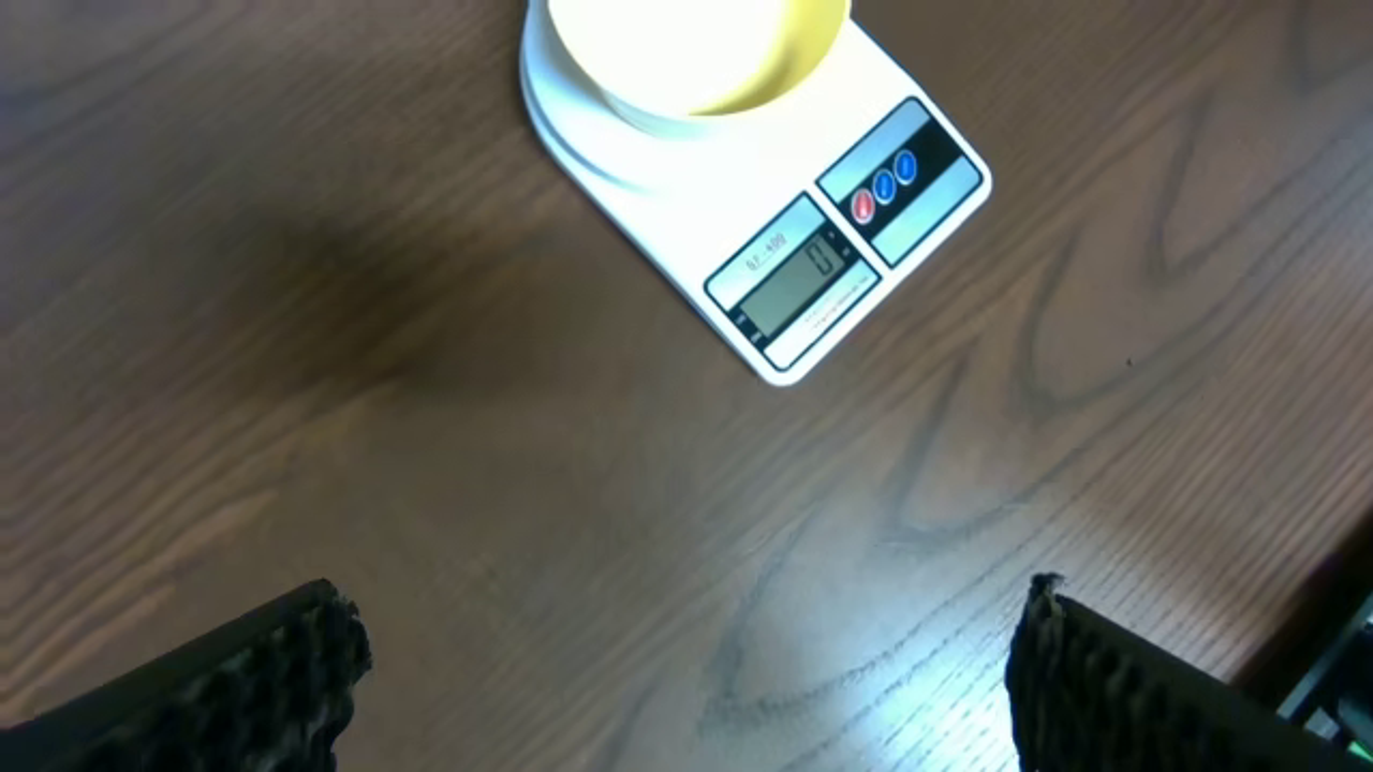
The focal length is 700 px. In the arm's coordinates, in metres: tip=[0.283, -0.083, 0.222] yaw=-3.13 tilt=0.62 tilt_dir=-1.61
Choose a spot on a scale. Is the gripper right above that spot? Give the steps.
Scale: at (788, 211)
Where the gripper would land: (671, 538)
Offset right in the image ≈ 0.051 m
Offset up in the image ≈ 0.149 m
Image right, in the arm's axes = (cos(yaw), sin(yaw)) = (cos(-3.13), sin(-3.13)) = (-1.000, -0.012)
Image up, in the arm's axes = (-sin(yaw), cos(yaw)) = (0.012, -1.000)
Move = offset right * image right + offset up * image up = 0.051 * (-1.000, -0.012) + 0.149 * (0.012, -1.000) = (-0.049, -0.150) m
New position = tip + move = (0.283, -0.083) + (-0.049, -0.150) = (0.234, -0.233) m
Distance to move = sqrt((-0.049)^2 + (-0.150)^2) = 0.158 m
Lined up (within 0.02 m)? 0.158 >= 0.02, so no
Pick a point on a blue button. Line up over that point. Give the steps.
Blue button: at (908, 168)
Where the gripper would land: (671, 538)
Offset right in the image ≈ 0.110 m
Offset up in the image ≈ 0.174 m
Image right, in the arm's axes = (cos(yaw), sin(yaw)) = (cos(-3.13), sin(-3.13)) = (-1.000, -0.012)
Image up, in the arm's axes = (-sin(yaw), cos(yaw)) = (0.012, -1.000)
Move = offset right * image right + offset up * image up = 0.110 * (-1.000, -0.012) + 0.174 * (0.012, -1.000) = (-0.108, -0.175) m
New position = tip + move = (0.283, -0.083) + (-0.108, -0.175) = (0.175, -0.258) m
Distance to move = sqrt((-0.108)^2 + (-0.175)^2) = 0.206 m
Lined up to begin with (within 0.02 m)? 0.206 >= 0.02, so no
